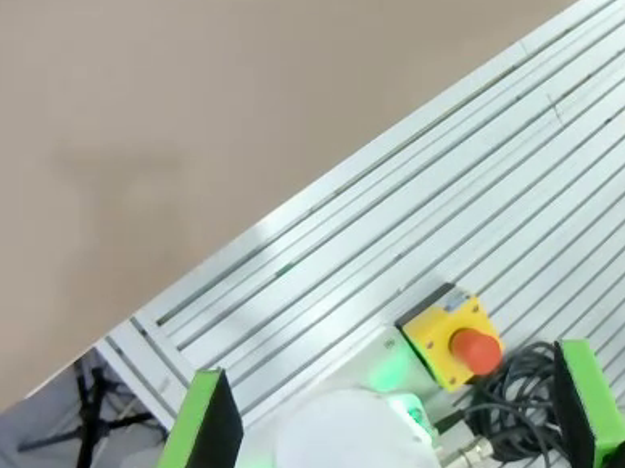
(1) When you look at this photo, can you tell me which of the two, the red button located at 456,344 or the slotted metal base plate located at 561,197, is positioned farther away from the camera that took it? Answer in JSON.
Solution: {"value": "slotted metal base plate"}
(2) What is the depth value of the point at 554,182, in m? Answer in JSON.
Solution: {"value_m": 0.618}
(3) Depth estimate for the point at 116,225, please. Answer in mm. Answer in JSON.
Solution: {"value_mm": 373}
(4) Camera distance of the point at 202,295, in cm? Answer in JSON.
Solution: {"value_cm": 53.8}
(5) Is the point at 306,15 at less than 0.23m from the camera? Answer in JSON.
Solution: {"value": false}
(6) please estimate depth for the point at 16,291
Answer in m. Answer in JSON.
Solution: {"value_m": 0.361}
